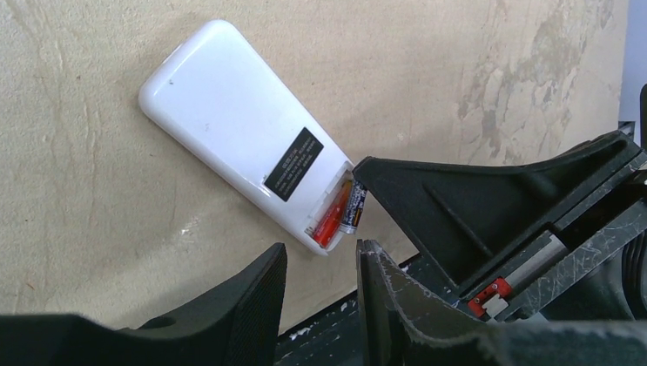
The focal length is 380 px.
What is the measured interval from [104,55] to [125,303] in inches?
4.21

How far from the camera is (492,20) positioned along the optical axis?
12.43 inches

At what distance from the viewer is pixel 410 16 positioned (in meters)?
0.255

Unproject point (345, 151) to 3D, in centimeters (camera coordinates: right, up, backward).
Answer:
(1.4, 2.0, -23.8)

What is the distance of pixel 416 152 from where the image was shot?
28.0 centimetres

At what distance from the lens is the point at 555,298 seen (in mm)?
146

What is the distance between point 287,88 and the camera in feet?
0.612

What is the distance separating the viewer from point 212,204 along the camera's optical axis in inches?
7.48

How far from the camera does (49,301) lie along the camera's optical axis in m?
0.155

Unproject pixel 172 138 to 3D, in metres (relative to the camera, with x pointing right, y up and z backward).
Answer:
(-0.068, 0.020, -0.174)

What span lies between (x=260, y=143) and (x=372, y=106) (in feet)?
0.313

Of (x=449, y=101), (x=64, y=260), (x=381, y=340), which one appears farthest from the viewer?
(x=449, y=101)

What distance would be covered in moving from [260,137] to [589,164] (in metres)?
0.148

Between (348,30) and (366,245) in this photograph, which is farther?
(348,30)

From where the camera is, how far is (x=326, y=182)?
0.687ft

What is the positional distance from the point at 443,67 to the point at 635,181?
6.74 inches

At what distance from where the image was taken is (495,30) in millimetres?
320

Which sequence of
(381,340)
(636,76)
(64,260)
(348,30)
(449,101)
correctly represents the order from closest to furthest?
1. (381,340)
2. (64,260)
3. (348,30)
4. (449,101)
5. (636,76)

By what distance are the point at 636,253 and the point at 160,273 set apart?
0.689ft

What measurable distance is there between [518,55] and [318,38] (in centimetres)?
24.2

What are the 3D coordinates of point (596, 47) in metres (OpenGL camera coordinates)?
(0.364, 0.181, -0.472)

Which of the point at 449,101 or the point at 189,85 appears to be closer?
the point at 189,85

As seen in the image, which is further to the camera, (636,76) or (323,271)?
(636,76)
